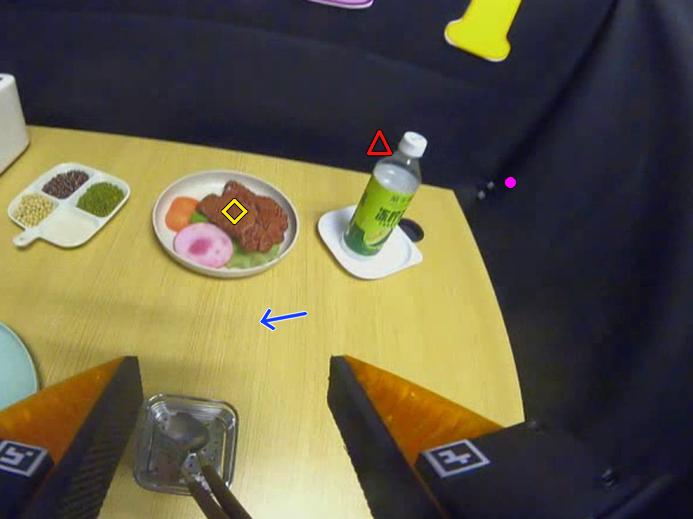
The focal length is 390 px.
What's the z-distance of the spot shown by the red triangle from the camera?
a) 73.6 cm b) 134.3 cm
a
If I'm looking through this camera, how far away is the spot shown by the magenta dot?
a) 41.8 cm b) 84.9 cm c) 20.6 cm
b
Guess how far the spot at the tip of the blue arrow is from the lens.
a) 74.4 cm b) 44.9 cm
b
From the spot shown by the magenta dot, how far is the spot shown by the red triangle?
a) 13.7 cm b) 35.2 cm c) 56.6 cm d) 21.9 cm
b
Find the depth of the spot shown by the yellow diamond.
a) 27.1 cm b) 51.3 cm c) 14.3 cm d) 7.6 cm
b
